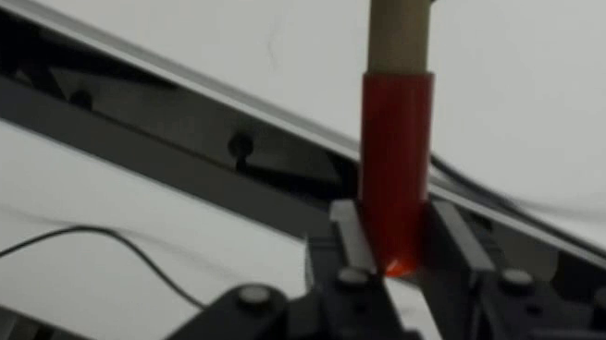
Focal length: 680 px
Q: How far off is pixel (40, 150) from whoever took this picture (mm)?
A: 600 mm
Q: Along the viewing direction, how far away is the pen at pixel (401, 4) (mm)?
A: 166 mm
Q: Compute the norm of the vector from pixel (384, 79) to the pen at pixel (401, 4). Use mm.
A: 19 mm
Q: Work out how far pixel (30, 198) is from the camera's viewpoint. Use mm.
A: 696 mm
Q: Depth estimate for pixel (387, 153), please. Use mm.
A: 167 mm
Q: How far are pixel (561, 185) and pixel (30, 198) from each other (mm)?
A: 512 mm
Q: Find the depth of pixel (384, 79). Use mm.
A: 165 mm
